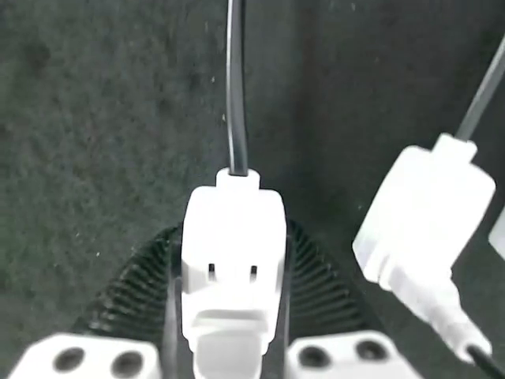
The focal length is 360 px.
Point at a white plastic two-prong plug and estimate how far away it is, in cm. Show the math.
Position in the image: (233, 233)
Edge pixels: (182, 272), (282, 276)
Span in the image = √((282 - 182)² + (276 - 272)²) = 100 px
Actual span ≈ 2.9 cm
Distance = focal length · actual span / span in the image = 360 · 2.9 / 100 = 10.4 cm
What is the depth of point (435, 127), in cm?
12.9
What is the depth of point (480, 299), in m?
0.163
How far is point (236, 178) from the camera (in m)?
0.110
